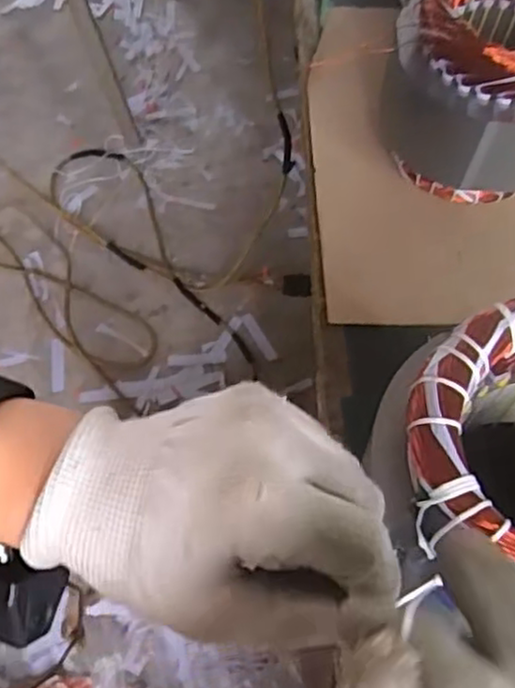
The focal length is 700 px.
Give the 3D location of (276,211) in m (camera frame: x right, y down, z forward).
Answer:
(0.041, -0.291, 1.524)

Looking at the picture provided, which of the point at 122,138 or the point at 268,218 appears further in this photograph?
the point at 122,138

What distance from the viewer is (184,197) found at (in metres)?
1.600

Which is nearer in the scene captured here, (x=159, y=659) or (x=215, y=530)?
(x=215, y=530)

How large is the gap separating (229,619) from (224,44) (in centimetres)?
182.3

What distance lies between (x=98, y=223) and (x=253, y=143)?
42.8 centimetres

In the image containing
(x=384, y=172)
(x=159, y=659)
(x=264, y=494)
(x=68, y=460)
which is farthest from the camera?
(x=159, y=659)

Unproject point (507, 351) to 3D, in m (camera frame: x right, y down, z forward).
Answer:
(0.112, 0.003, 0.317)

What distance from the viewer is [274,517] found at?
20.4 centimetres

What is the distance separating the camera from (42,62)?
186.8 centimetres

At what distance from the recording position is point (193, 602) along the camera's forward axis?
0.709ft

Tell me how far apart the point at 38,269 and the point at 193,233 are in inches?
13.53

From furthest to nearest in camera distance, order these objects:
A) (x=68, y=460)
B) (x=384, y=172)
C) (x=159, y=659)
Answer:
(x=159, y=659) → (x=384, y=172) → (x=68, y=460)

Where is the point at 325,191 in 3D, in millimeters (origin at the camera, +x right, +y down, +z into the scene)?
(56, -126, 570)

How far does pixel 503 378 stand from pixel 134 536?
7.86 inches

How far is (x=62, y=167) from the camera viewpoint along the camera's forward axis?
1.630 m

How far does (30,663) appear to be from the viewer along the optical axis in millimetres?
1108

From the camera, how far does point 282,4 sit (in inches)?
72.18

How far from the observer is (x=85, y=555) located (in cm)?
22.4

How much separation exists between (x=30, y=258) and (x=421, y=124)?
3.836 ft

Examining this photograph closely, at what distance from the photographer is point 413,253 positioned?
55.8 cm

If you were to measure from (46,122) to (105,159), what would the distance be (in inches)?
8.49

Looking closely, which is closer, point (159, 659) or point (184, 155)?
point (159, 659)
